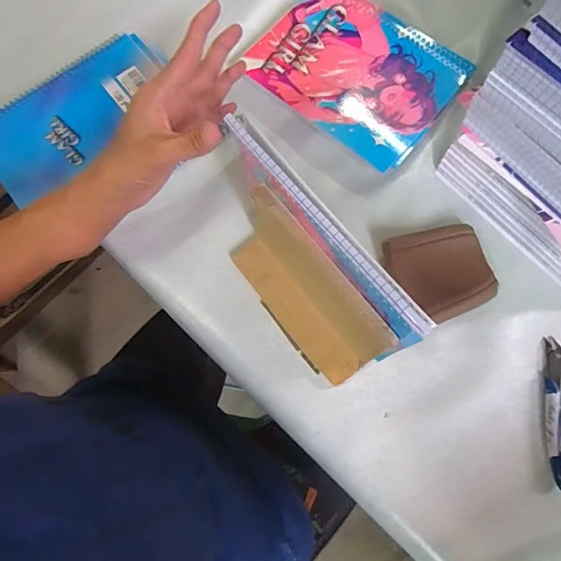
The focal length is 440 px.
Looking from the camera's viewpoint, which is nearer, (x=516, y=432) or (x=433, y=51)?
(x=516, y=432)

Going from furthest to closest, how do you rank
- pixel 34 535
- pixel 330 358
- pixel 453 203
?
1. pixel 453 203
2. pixel 330 358
3. pixel 34 535

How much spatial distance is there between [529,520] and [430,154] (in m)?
0.36

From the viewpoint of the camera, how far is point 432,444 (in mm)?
387

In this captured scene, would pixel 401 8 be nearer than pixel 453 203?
No

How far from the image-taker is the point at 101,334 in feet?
4.30

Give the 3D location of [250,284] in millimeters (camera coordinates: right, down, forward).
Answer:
(-29, 4, 425)

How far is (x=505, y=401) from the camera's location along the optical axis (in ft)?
1.29

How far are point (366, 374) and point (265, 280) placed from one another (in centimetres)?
12.9

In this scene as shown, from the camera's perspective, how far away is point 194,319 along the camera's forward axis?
0.42 meters

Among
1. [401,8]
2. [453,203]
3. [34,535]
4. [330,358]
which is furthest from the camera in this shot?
[401,8]

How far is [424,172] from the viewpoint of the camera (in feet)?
1.52

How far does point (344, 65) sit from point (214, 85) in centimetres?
17.3

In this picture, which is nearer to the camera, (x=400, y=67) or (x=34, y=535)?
(x=34, y=535)

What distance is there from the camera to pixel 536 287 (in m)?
0.42

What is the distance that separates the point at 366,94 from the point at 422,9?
0.16 meters

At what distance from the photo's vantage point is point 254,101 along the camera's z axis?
460mm

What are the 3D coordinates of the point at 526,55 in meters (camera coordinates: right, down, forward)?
(0.166, -0.151, 0.299)

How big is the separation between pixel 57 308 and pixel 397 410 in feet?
3.99

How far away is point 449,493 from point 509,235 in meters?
0.25

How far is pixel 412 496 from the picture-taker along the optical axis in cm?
37.7

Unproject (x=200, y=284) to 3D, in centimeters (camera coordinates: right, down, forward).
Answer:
(-7.8, 0.4, 42.7)

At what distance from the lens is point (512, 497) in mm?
378
